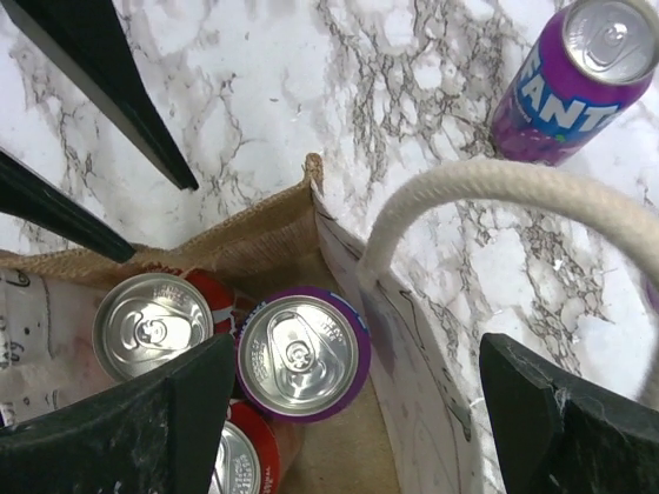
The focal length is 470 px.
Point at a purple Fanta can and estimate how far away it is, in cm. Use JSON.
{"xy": [590, 65], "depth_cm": 23.4}
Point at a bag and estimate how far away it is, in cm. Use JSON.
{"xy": [263, 252], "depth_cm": 23.0}
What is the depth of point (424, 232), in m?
0.336
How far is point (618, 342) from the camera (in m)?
0.333
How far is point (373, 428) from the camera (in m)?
0.317
